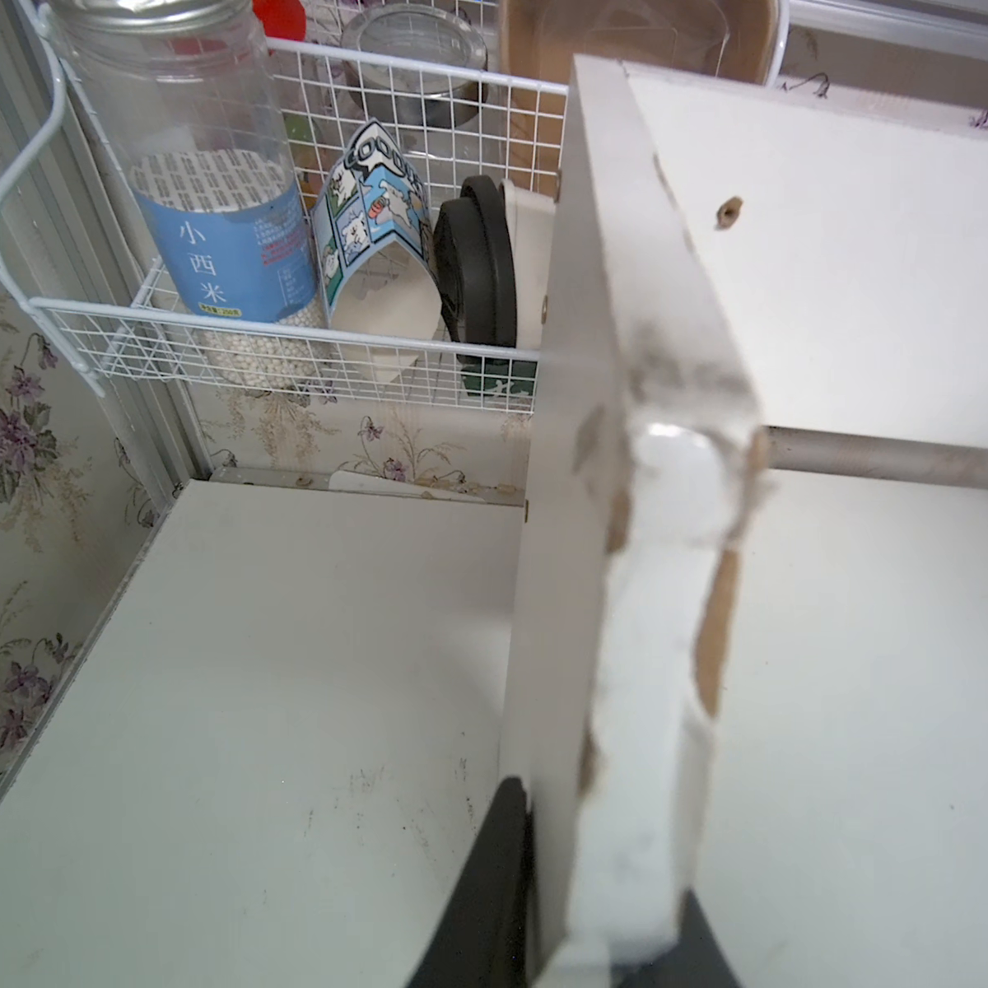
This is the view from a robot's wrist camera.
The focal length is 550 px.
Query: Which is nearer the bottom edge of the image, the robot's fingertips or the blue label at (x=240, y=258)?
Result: the robot's fingertips
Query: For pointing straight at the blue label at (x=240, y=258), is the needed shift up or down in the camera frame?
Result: up
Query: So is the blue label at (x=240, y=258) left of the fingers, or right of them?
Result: left
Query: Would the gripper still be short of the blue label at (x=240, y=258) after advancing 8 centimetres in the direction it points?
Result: yes
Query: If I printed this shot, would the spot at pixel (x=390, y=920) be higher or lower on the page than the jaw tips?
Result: lower
